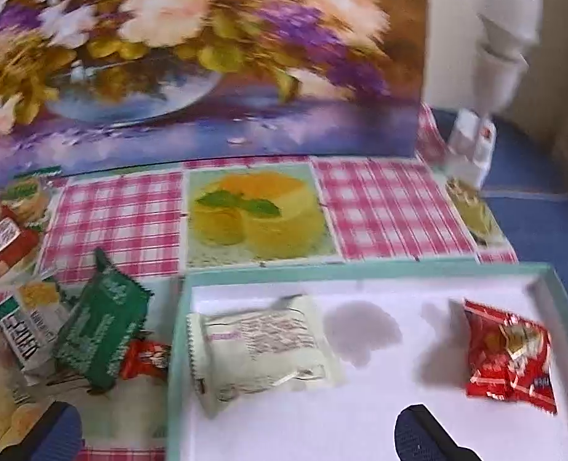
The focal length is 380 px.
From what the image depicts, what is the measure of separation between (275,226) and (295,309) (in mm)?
88

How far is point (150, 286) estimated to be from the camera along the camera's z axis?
0.864 feet

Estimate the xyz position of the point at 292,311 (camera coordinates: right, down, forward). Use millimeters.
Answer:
(6, 52, 236)

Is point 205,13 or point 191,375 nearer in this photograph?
point 191,375

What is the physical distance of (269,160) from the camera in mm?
369

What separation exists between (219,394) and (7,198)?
28.5 cm

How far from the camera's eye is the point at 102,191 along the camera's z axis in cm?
33.2

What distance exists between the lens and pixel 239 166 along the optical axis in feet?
1.185

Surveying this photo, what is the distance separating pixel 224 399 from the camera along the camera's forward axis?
19.3cm

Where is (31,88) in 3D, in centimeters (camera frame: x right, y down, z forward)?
(-23.6, -15.2, 29.0)

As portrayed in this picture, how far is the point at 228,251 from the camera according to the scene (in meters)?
0.289

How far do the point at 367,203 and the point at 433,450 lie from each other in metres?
0.271

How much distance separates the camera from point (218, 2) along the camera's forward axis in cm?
28.4

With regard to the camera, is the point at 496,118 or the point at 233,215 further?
the point at 496,118

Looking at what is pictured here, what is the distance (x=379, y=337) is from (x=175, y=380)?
0.449ft

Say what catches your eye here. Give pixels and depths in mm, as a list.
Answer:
- cream packet (263,347): 214 mm
- small red sweet (146,356): 210 mm
- tray (175,415): 181 mm
- green packet (103,335): 202 mm
- red packet (509,353): 196 mm

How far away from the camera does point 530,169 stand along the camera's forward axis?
413 millimetres

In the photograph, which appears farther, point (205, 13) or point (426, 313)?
point (205, 13)
